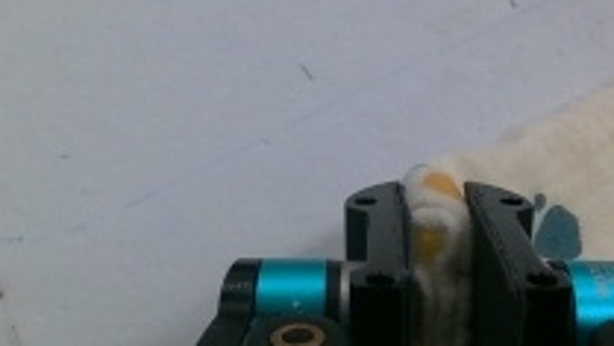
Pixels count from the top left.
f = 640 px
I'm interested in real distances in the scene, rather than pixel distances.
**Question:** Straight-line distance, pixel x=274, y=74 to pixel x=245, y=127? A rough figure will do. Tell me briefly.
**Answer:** ~18 millimetres

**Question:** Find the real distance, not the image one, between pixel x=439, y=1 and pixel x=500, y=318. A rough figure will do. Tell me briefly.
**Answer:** 124 millimetres

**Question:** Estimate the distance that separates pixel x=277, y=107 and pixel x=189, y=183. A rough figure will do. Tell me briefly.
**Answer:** Around 29 millimetres, point to point.

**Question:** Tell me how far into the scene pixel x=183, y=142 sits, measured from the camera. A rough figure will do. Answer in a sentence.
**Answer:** The camera is 150 millimetres from pixel x=183, y=142.

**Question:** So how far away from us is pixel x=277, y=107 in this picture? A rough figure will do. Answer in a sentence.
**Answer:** That's 157 millimetres.

